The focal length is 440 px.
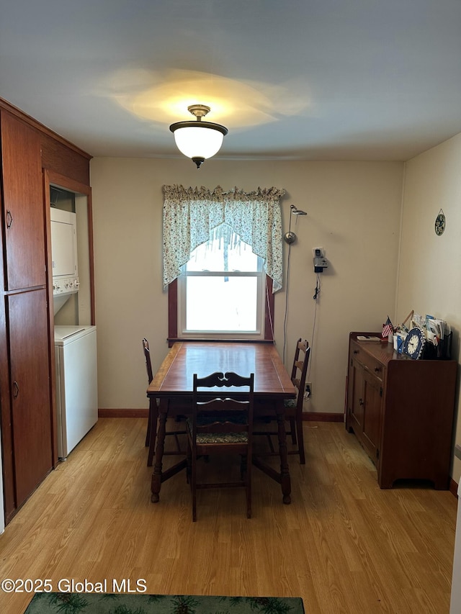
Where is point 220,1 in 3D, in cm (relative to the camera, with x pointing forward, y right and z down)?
(149, -4, -103)

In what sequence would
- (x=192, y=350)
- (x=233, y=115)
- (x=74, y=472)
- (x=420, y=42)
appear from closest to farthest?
1. (x=420, y=42)
2. (x=233, y=115)
3. (x=74, y=472)
4. (x=192, y=350)

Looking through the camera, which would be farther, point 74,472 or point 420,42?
point 74,472

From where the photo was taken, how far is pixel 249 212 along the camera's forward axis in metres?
4.07

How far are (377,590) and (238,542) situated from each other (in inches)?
29.5

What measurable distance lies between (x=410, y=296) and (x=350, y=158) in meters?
1.34

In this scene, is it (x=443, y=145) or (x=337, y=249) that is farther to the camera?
(x=337, y=249)

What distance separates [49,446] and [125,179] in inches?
94.5

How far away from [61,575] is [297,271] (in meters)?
2.98

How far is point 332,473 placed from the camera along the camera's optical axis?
3281 mm

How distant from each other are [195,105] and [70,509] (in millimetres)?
2581

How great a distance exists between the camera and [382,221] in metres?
4.10

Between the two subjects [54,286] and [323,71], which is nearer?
[323,71]

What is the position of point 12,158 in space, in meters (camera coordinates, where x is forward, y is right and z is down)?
(2.65, -1.31, -0.89)

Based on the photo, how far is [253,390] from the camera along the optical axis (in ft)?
9.00

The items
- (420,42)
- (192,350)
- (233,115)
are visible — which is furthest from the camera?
(192,350)

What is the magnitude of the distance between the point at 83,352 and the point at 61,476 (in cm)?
102

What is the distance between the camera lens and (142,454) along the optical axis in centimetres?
354

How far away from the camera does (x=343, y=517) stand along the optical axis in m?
2.74

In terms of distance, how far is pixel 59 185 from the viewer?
11.2 ft

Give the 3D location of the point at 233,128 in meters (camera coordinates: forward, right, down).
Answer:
(3.04, 0.02, -1.23)

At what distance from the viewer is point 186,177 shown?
4098 millimetres

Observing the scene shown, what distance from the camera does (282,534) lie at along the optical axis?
2.56 metres
